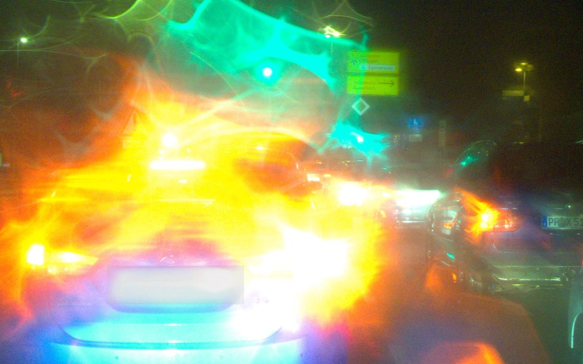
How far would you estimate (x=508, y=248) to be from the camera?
10633 mm

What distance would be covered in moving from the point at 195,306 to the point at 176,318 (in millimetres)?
104

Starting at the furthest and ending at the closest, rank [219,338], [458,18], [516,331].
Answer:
[458,18]
[516,331]
[219,338]

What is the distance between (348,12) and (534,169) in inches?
1550

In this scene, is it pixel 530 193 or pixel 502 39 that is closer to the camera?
pixel 530 193

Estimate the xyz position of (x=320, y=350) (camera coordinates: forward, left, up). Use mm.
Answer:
(5487, -140, -802)

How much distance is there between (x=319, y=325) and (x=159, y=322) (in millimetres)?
761

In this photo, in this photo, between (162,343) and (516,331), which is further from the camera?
(516,331)

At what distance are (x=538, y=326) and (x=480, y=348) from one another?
135cm

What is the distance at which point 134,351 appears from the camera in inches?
214

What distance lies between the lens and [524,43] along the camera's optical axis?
4827 cm

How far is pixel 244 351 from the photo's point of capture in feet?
17.8

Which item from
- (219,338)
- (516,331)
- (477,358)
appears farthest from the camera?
(516,331)

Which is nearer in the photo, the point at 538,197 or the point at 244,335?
the point at 244,335

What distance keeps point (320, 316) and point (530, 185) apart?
557 cm

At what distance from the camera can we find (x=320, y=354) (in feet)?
17.9

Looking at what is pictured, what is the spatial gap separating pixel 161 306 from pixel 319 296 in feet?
2.49

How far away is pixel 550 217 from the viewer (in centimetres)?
1061

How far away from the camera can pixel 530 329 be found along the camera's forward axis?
10486 mm

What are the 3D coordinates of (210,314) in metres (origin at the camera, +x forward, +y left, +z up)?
(5.44, 0.39, -0.63)

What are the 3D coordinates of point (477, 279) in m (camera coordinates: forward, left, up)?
(10.86, -1.76, -0.92)

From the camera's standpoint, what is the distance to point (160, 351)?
5.45 meters

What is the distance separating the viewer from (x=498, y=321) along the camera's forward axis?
10719mm
